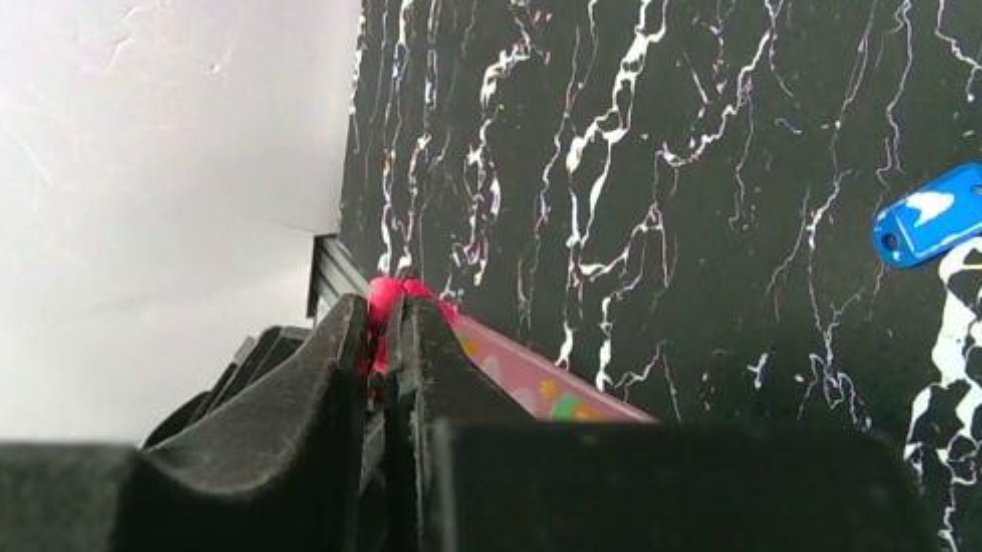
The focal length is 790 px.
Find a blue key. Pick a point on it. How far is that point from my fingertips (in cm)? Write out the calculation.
Where the fingertips would meet: at (382, 307), depth: about 14.9 cm
Blue key: at (966, 201), depth: about 25.1 cm
Ahead = object depth - fingertip depth = 25.1 - 14.9 = 10.2 cm
Right of the fingertips: about 18.2 cm
Down from the fingertips: about -2.2 cm
Distance = sqrt(ahead^2 + right^2 + down^2) = sqrt(10.2^2 + 18.2^2 + (-2.2)^2) = 21.0 cm
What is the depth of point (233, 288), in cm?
80.5
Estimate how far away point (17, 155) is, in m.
0.68
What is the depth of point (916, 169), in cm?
27.0
